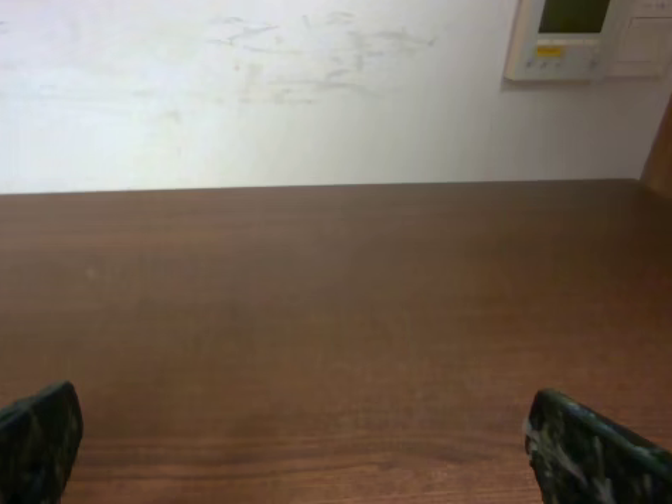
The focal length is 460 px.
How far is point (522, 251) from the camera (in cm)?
48.9
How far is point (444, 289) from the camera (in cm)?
42.7
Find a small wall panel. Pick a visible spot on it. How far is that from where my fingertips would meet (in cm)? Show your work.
Where the fingertips would meet: pixel (306, 416), depth ~ 9.5 cm
Small wall panel: pixel (573, 29), depth ~ 55.0 cm
Forward = object depth - fingertip depth = 55.0 - 9.5 = 45.5 cm
Right of the fingertips ~ 32.3 cm
Down from the fingertips ~ -29.9 cm
Total distance = sqrt(forward**2 + right**2 + down**2) = sqrt(45.5**2 + 32.3**2 + (-29.9)**2) = 63.3 cm
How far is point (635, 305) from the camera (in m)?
0.41
